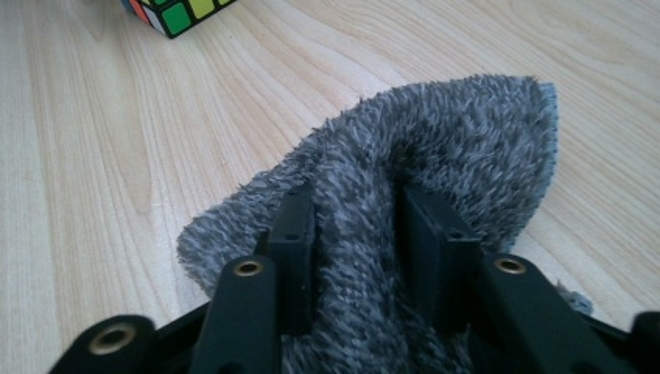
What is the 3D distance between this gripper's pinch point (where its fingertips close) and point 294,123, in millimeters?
69

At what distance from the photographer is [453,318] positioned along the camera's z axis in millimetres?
72

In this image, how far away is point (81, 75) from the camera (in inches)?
7.69

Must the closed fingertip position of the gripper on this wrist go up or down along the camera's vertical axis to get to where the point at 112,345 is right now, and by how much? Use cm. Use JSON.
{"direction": "down", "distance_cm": 1.8}

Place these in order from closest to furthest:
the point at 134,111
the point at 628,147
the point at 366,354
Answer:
the point at 366,354, the point at 628,147, the point at 134,111

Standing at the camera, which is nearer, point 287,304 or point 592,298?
point 287,304

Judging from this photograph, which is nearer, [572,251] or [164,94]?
[572,251]

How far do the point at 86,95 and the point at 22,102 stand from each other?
36 millimetres

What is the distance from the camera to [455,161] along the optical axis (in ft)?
0.303

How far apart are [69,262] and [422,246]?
13.9 cm

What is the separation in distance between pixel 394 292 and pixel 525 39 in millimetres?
176

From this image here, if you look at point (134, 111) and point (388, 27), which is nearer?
point (134, 111)

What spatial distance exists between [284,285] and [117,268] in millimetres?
97

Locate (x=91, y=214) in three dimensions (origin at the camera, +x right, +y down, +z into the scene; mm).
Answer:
(-103, 12, 146)

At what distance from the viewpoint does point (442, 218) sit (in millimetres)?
75

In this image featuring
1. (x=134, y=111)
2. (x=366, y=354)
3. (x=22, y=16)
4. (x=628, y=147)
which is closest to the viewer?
(x=366, y=354)

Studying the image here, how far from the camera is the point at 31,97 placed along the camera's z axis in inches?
7.41

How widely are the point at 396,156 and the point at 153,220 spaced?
10.8 centimetres

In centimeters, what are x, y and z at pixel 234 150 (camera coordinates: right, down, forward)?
(-4.5, -1.7, 15.8)

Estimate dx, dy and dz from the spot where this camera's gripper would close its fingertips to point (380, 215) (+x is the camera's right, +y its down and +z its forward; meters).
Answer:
(0.003, 0.000, -0.031)

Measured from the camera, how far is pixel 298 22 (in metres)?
0.207

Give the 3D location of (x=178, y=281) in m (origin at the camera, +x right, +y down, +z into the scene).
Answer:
(-0.057, 0.036, 0.128)

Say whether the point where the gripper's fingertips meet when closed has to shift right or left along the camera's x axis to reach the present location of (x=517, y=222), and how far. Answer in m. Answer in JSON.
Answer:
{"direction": "right", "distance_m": 0.045}

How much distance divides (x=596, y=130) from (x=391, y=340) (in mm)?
144

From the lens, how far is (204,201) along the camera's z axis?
14.5cm

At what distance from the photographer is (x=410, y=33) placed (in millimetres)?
194

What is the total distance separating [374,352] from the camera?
70 millimetres
